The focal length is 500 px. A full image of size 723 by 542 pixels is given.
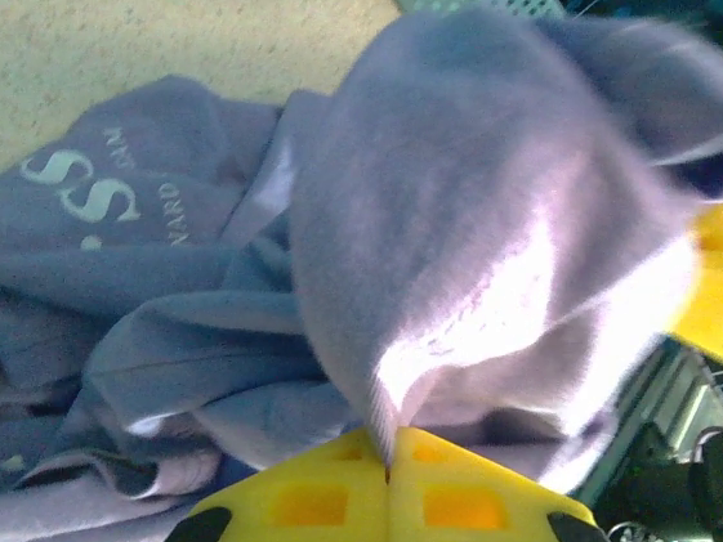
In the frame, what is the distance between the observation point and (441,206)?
7.3 centimetres

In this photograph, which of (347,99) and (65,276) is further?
(65,276)

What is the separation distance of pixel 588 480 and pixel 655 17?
0.55 m

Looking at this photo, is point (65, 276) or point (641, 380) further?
point (641, 380)

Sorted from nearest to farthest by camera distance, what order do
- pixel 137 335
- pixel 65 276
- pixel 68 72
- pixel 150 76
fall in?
pixel 137 335 < pixel 65 276 < pixel 68 72 < pixel 150 76

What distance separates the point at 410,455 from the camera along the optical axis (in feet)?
0.26

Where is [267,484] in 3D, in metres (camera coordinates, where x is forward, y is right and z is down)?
(0.070, -0.013, 0.030)

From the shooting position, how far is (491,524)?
0.07 metres

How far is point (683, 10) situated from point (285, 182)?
571 millimetres

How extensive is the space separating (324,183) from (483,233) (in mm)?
28

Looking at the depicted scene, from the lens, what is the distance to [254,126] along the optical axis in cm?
32.9

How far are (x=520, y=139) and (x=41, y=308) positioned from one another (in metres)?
0.21

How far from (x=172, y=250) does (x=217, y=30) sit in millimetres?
241

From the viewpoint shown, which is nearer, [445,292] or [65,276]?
[445,292]

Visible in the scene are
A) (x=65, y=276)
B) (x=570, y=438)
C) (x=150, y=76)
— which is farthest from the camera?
(x=150, y=76)

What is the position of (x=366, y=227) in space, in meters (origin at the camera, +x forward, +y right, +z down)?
(0.077, 0.001, -0.007)

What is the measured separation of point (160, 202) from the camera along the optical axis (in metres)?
0.25

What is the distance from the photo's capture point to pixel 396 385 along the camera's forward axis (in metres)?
0.08

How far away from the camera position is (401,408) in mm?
85

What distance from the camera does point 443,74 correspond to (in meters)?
0.08

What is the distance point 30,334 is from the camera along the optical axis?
20.4 cm

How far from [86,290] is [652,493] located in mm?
460

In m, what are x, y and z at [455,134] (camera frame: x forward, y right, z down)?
(0.075, 0.014, -0.020)
